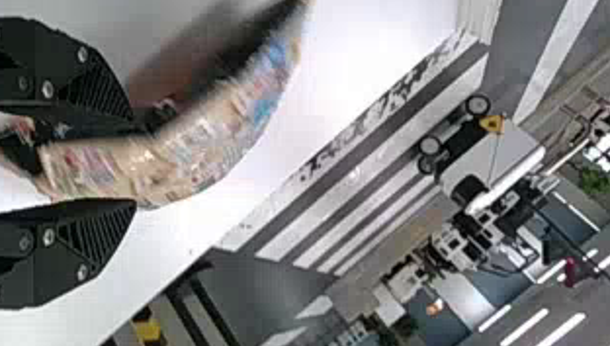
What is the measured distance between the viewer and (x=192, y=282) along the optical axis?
265.0cm

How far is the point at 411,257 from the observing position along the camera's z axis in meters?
8.947

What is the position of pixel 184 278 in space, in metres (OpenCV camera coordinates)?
(-0.739, 0.648, 2.569)

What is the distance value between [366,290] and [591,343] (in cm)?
321.2

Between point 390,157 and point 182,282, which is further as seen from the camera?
point 390,157

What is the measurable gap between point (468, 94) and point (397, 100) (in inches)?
45.89

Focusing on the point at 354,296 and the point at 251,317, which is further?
the point at 354,296

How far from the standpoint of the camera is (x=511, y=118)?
5.441 metres

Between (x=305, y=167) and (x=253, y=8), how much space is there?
2.242 meters

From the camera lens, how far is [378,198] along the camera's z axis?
13.924 ft

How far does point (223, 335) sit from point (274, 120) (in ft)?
7.841

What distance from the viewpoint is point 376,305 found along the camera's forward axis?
8091 mm

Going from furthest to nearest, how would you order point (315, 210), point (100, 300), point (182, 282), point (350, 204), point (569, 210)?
point (569, 210) > point (350, 204) > point (315, 210) > point (182, 282) > point (100, 300)

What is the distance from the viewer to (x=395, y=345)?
40.969 feet

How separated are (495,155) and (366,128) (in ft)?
4.496

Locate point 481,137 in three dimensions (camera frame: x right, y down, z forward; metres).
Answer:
(1.428, -0.290, 3.567)

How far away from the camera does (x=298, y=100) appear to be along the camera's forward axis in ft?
1.467

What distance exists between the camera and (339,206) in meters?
3.595

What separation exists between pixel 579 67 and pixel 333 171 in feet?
15.326

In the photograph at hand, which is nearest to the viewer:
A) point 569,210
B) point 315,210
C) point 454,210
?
point 315,210

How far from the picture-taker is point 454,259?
9175 millimetres

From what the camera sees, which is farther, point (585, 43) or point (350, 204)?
point (585, 43)

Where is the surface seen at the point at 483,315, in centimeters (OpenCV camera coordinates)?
(488.7, 392.2, 1220.6)
